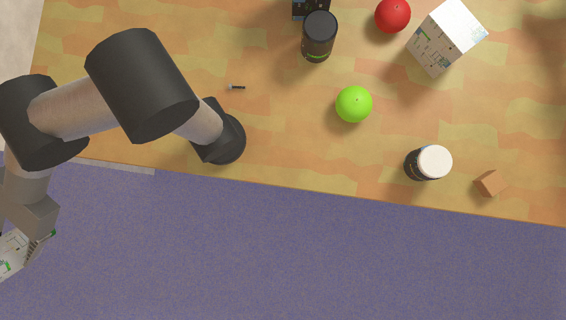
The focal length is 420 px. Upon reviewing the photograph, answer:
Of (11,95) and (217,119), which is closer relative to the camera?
(11,95)

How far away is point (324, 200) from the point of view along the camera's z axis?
1.773 metres

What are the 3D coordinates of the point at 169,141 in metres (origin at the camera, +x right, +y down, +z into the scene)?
(-0.239, -0.040, 0.875)

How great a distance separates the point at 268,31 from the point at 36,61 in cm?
50.3

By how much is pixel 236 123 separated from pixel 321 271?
108.5 cm

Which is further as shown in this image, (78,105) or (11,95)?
(11,95)

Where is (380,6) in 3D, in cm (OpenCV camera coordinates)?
(19.7, -30.9, 83.7)

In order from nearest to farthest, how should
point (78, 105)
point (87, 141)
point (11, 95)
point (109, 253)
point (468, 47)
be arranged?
1. point (78, 105)
2. point (11, 95)
3. point (87, 141)
4. point (468, 47)
5. point (109, 253)

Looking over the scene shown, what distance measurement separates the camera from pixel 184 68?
888 mm

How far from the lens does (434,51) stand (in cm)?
79.7

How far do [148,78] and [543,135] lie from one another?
0.819 metres

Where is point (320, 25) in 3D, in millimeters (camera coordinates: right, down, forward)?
(68, -249, 766)

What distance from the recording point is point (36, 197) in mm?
569

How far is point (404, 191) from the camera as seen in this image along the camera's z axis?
0.859m

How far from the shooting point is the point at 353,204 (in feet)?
5.805

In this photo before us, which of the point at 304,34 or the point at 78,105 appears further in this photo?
the point at 304,34

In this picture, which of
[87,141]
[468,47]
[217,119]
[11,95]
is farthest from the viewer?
[468,47]

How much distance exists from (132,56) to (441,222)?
5.340 feet

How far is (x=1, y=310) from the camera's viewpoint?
175.1cm

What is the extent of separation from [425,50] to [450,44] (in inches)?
3.47

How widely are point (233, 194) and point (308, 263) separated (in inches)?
16.98

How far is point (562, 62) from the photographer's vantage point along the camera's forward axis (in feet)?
2.880

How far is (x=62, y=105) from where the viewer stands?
440mm
